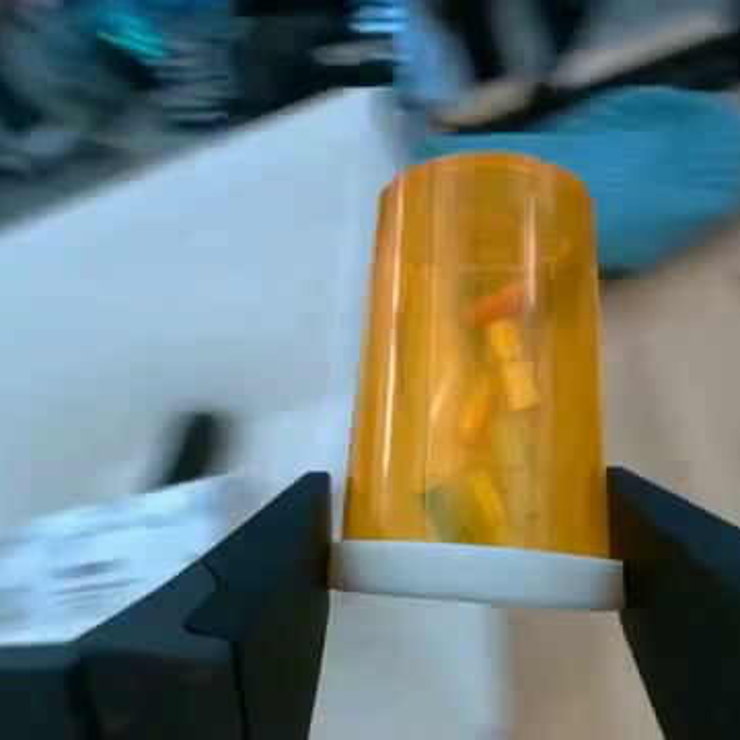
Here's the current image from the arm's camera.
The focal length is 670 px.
The image puts the orange vial at pixel (490, 360) at a depth of 9.8 cm.
The true width of the orange vial at pixel (490, 360) is 3.8 cm.
